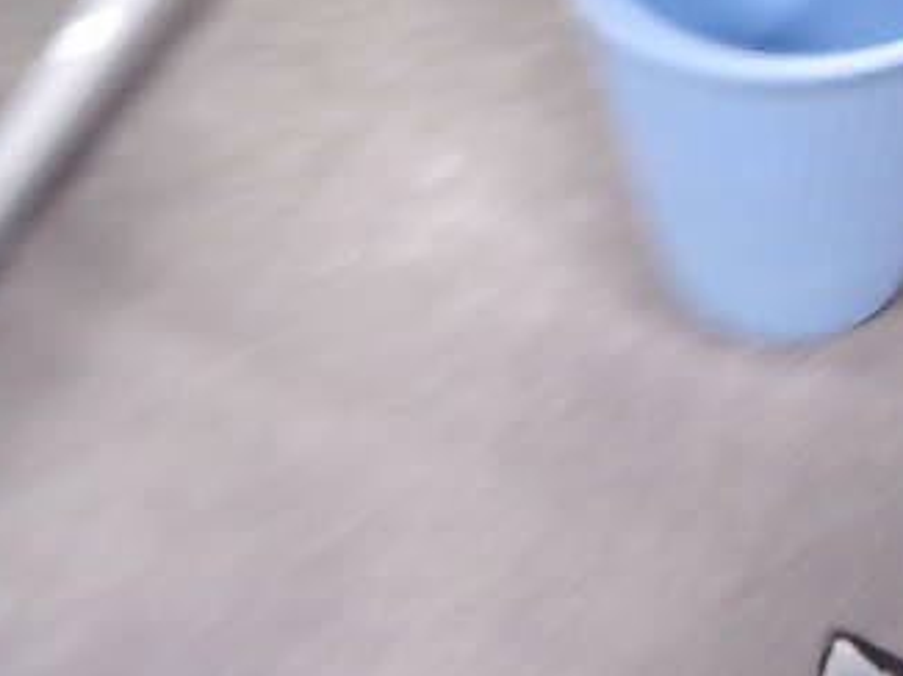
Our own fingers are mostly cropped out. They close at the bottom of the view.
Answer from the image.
<question>Lateral shift needed to align the end effector with the brush @ (48, 101)?
A: right 10.0 centimetres B: left 10.0 centimetres</question>
<answer>B</answer>
<question>What's the forward offset of the brush @ (48, 101) from the fingertips along the tool axis?
A: 26.5 centimetres B: 57.6 centimetres</question>
<answer>A</answer>
<question>How far is the cup @ (807, 20) displaced sideways from the gripper fingers?
A: right 8.9 centimetres B: left 8.9 centimetres</question>
<answer>A</answer>
<question>How far does the TCP still need to travel forward to reach the level of the cup @ (807, 20)?
A: 71.4 centimetres B: 16.0 centimetres C: 7.6 centimetres D: 33.8 centimetres</question>
<answer>B</answer>
